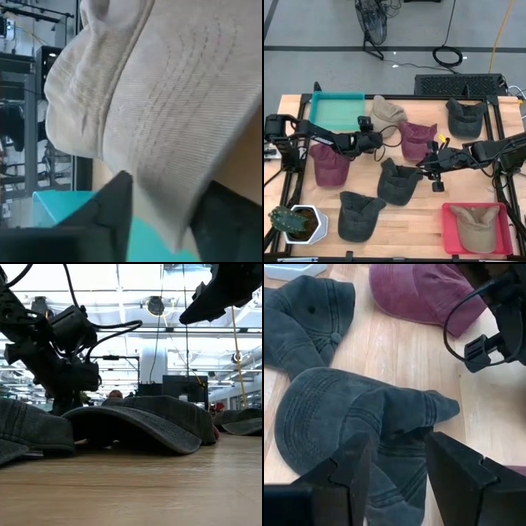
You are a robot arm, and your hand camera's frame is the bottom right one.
How far away does the surface at (308, 293) sit from the point where this was shot (centimeters)?
approximately 33.4 centimetres
What's the depth of the dark grey hat near (352, 421) in this frame (centimeters)?
approximately 23.7 centimetres
Give me the range from the camera to the surface at (384, 504). Report lengths in centimeters.
approximately 19.9 centimetres
